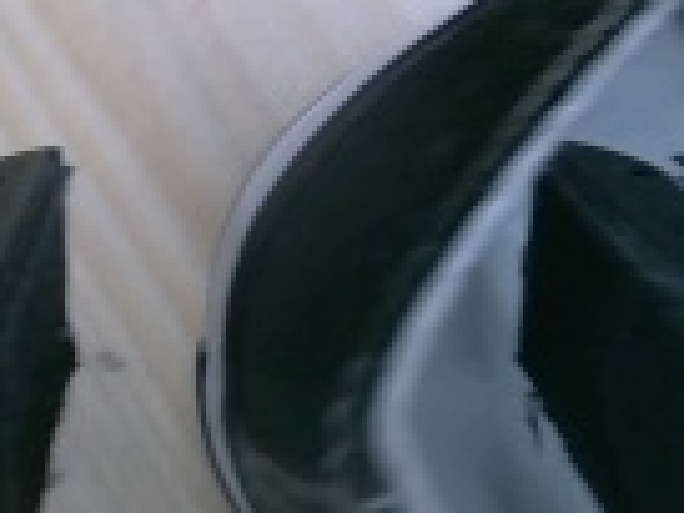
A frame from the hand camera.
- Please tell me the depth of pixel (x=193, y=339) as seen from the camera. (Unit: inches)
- It's roughly 6 in from the lens.
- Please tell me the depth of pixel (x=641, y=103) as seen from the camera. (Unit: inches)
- It's roughly 5 in from the lens.
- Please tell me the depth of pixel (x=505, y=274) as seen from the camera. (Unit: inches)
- It's roughly 5 in from the lens.
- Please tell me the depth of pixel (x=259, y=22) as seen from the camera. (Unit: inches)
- It's roughly 6 in from the lens.
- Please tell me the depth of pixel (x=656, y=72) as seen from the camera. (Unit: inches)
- It's roughly 5 in from the lens.
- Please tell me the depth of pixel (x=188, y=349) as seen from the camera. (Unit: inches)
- It's roughly 6 in from the lens.
